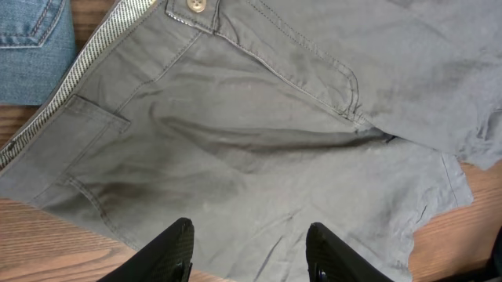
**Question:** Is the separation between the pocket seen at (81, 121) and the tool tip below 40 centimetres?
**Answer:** Yes.

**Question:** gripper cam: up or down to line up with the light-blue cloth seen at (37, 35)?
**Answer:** Up.

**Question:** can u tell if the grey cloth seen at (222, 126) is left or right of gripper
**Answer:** Left.

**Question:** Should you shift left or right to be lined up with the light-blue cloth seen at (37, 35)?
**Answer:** Left.

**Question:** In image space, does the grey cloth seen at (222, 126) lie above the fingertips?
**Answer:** Yes.

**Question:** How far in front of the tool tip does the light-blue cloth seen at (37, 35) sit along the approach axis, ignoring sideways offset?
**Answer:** 10.4 centimetres.

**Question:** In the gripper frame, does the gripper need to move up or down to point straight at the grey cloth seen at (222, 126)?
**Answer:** Down.

